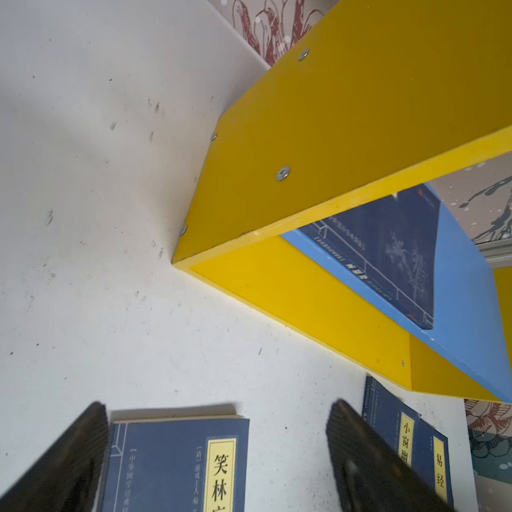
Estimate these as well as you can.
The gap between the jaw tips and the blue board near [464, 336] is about 38.1 cm.
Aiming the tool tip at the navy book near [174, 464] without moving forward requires 3.3 cm to the left and 16.6 cm down.
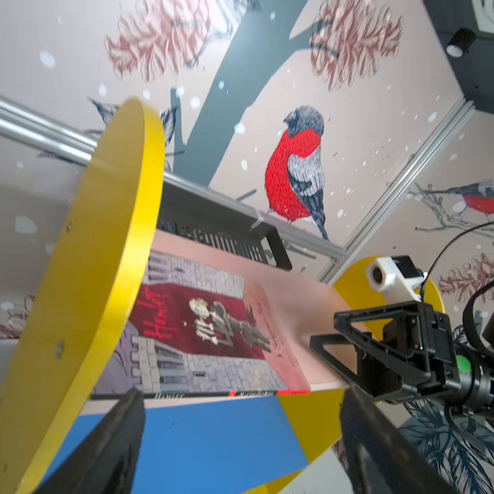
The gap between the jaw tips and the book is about 14.0 cm.
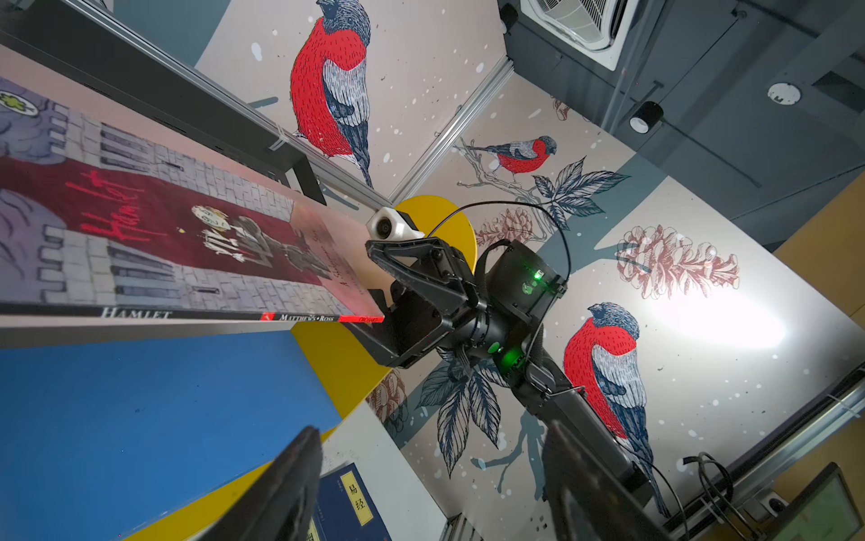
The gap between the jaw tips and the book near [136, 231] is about 17.3 cm.
